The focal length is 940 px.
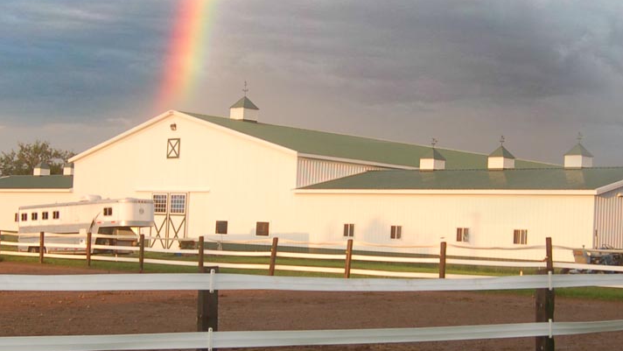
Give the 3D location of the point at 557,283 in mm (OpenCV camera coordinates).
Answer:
(2085, 912, 8043)

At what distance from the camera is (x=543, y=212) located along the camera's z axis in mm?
34145

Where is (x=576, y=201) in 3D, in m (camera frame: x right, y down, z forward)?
(9.27, 0.92, 33.29)

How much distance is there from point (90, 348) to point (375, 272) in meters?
20.6

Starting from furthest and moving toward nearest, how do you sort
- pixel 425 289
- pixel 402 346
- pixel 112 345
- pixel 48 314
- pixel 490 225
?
pixel 490 225
pixel 48 314
pixel 402 346
pixel 425 289
pixel 112 345

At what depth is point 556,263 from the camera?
103ft

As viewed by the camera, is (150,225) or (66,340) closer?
(66,340)

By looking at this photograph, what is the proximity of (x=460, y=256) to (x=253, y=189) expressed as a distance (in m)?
11.9

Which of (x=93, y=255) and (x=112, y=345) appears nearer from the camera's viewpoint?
(x=112, y=345)

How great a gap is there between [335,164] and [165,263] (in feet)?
59.2

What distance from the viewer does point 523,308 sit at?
1960 centimetres

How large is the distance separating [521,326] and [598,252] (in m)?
19.9

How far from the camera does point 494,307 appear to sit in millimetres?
19733

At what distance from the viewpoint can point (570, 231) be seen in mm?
33414

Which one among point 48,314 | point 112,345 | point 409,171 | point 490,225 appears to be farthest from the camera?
point 409,171

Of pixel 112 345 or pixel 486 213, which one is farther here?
pixel 486 213

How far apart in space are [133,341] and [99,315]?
1031 cm

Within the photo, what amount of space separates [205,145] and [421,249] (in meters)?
13.8

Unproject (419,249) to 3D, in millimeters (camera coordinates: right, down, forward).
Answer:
(3857, 2627, 33814)

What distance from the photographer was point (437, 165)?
149 ft

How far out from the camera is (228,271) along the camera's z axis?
105 feet

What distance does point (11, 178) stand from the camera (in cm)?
6346

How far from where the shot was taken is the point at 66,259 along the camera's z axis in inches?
1342
